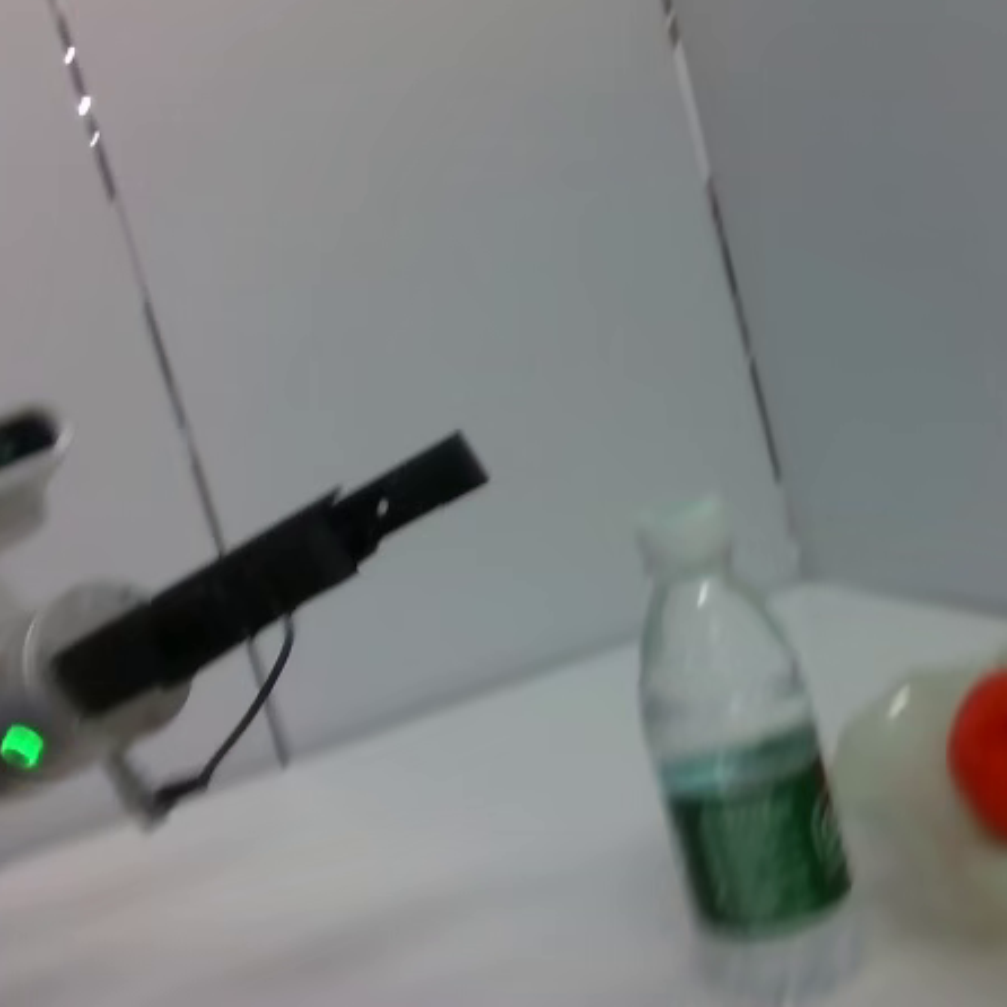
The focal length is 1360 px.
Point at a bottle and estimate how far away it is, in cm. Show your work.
Pixel: (730, 725)
Opposite edges: (657, 772), (815, 733)
Apparent size = sqrt((815 - 657)^2 + (772 - 733)^2) = 163 px
True size: about 5.6 cm
Distance = focal length * true size / apparent size = 1360 * 5.6 / 163 = 46.7 cm
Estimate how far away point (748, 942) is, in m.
0.467
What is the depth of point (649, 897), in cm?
57.9
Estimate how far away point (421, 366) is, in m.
0.926
